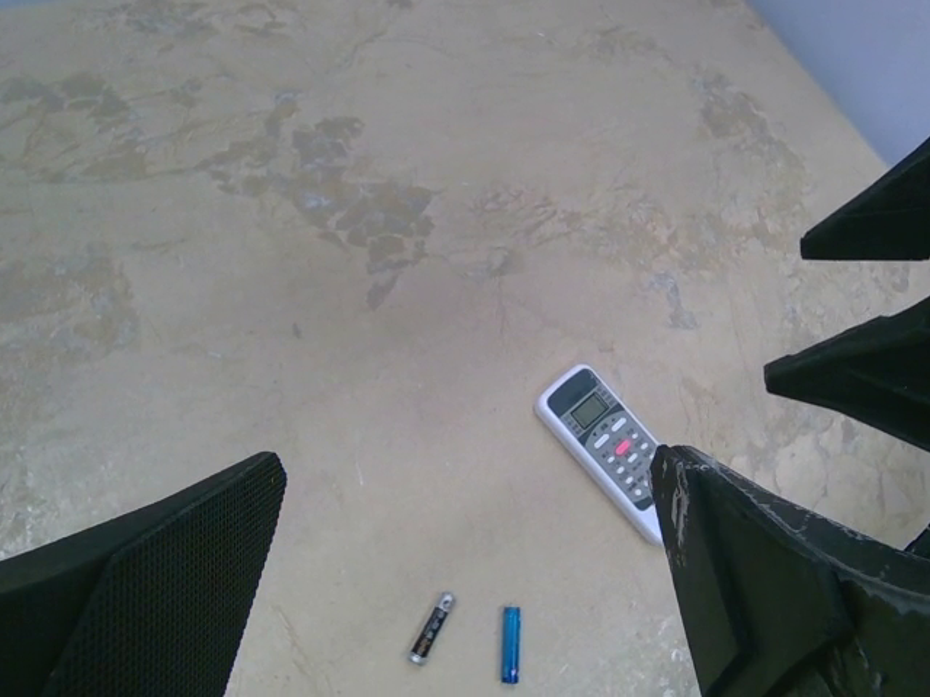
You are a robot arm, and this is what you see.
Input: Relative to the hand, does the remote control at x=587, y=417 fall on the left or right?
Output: right
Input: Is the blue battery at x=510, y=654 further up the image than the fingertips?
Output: no
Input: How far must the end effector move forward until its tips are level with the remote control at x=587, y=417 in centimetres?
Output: 18.0 cm
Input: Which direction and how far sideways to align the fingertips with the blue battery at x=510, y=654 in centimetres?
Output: 0.9 cm right
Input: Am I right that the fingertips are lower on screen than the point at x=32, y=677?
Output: no
